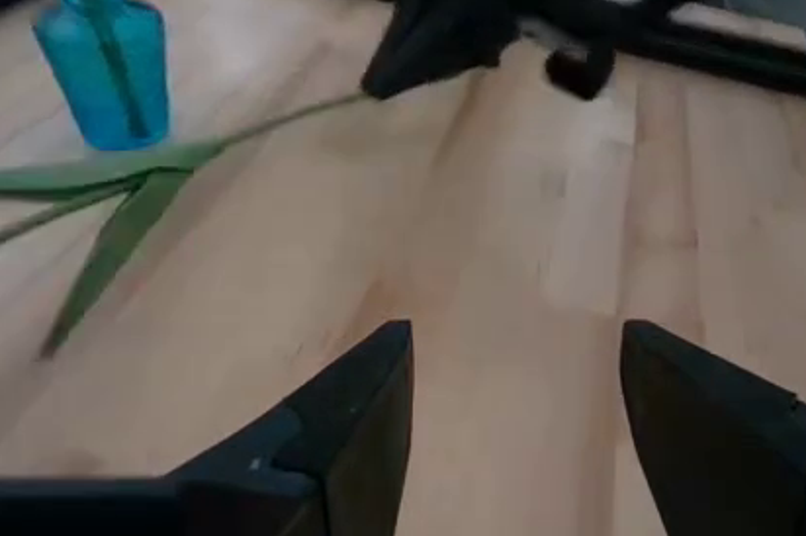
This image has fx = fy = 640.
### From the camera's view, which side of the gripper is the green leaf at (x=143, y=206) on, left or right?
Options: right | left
left

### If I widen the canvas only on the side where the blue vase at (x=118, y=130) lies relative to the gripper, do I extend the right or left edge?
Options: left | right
left

